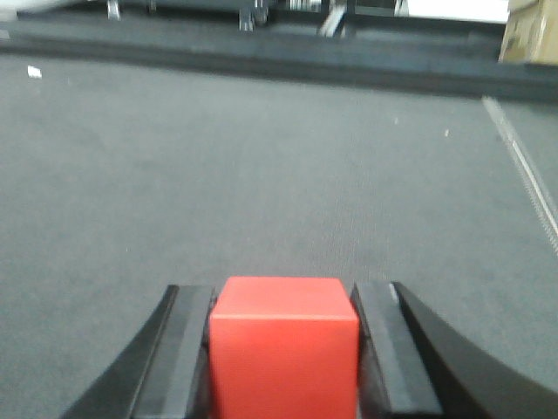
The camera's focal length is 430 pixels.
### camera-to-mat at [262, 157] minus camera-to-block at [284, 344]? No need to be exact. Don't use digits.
Sixty-one centimetres

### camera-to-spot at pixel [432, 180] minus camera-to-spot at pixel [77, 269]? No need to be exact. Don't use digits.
Eighteen centimetres

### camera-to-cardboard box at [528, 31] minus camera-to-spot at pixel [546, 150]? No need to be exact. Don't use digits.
Fifteen centimetres

